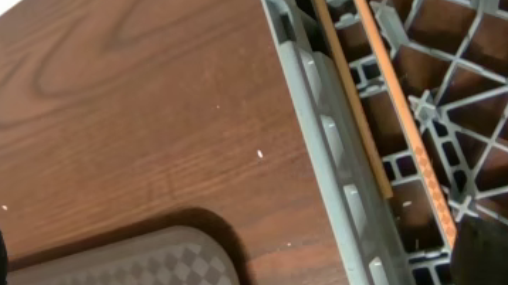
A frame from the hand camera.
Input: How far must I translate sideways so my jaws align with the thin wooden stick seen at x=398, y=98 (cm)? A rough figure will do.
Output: Compared with the fingertips, the thin wooden stick seen at x=398, y=98 sits off to the side by 11 cm to the right.
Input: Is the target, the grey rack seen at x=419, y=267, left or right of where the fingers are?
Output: Relative to the end effector, the grey rack seen at x=419, y=267 falls on the right.
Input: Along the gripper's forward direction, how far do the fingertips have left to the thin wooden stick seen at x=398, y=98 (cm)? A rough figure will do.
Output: Moving straight along its axis, the tool tip reaches the level of the thin wooden stick seen at x=398, y=98 after 19 cm.
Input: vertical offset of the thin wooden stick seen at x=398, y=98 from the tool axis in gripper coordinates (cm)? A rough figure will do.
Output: The up/down offset of the thin wooden stick seen at x=398, y=98 from the tool axis, in the gripper's frame, is 6 cm down.
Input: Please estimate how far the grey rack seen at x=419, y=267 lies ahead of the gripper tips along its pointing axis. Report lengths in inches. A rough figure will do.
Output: The forward offset of the grey rack seen at x=419, y=267 from the gripper's fingertips along the tool axis is 5 in.
